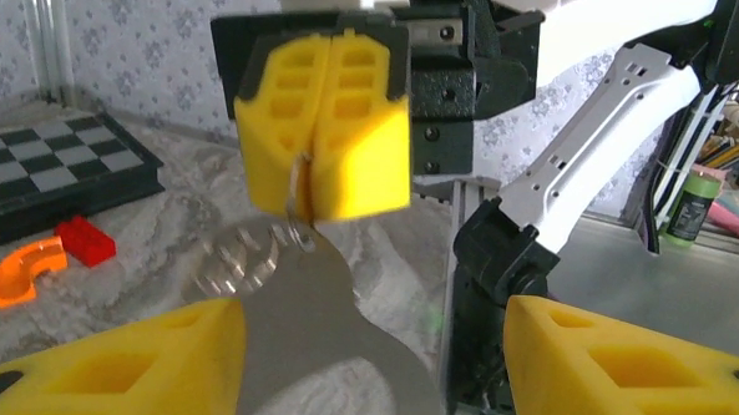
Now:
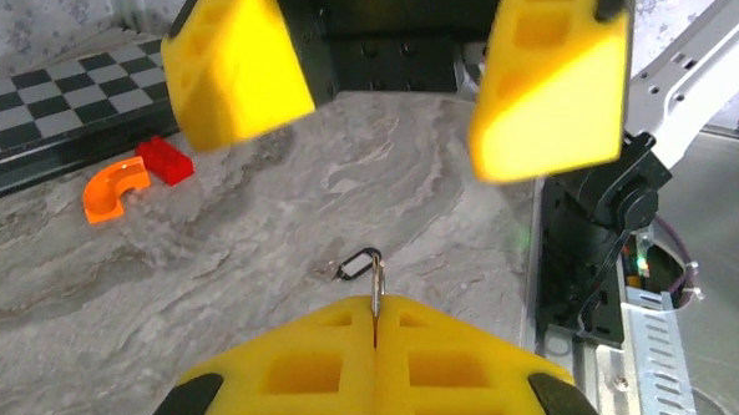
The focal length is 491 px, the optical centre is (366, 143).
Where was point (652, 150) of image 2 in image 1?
[536, 240]
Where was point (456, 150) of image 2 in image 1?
[377, 234]
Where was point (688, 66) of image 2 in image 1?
[560, 166]
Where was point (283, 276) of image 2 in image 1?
hidden
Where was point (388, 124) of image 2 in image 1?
hidden
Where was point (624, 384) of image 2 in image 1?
out of view
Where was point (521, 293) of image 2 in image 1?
[434, 373]
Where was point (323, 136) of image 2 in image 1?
[250, 218]
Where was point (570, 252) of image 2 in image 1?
[477, 332]
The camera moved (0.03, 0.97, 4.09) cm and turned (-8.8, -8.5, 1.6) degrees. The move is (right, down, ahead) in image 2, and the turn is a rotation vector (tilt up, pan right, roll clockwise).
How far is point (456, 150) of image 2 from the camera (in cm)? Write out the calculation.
Same point in image 1: (377, 234)
Lens distortion: small
Without the rotation = (377, 234) rotated by (8.8, 8.5, -1.6) degrees = (452, 157)
Disparity in y = 157 - 150 = 7 px, too small to triangulate
Estimated depth: about 60.5 cm
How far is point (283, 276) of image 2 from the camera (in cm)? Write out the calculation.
Same point in image 1: hidden, so can't triangulate
Estimated depth: about 43.9 cm
